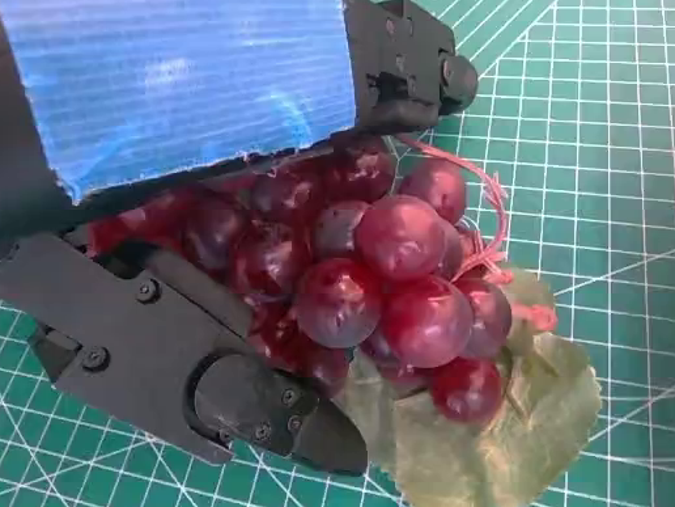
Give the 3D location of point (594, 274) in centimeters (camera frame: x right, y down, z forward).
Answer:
(7.3, 0.6, 14.3)

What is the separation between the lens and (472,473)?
0.12m

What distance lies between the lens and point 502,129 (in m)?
0.17

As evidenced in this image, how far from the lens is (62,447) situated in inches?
5.69

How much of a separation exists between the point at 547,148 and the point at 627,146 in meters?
0.03

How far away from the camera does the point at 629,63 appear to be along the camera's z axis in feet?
0.59

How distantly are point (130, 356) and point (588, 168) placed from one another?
146 millimetres

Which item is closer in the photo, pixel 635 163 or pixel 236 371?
pixel 236 371

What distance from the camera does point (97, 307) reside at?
75 mm

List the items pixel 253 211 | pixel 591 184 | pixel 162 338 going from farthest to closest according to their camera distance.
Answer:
pixel 591 184
pixel 253 211
pixel 162 338

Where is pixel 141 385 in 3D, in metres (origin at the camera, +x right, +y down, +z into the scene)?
(-0.030, 0.020, 0.079)

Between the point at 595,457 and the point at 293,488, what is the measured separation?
0.07 meters

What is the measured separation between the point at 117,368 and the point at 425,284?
56 mm

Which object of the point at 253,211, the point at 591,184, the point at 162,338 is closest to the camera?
the point at 162,338

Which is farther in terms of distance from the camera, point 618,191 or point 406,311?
point 618,191

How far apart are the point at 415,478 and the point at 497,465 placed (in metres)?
0.02

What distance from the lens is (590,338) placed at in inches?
5.29

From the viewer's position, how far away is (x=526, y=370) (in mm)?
121

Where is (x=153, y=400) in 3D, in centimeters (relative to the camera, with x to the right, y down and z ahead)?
(-2.8, 2.3, 8.0)

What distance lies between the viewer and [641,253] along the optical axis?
144mm

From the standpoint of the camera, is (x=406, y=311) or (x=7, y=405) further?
(x=7, y=405)

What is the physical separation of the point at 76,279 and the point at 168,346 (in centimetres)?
1.7

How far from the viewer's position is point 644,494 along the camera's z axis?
0.376 ft
